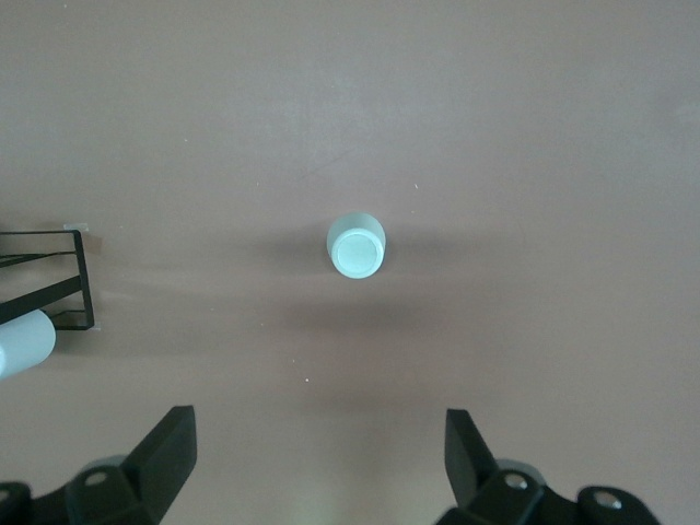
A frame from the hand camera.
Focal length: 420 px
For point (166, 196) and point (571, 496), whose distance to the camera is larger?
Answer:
point (571, 496)
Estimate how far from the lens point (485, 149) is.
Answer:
0.521 m
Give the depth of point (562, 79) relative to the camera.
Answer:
0.504 m
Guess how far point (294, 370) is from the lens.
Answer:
0.582 m
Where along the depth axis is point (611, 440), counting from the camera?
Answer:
0.613 m
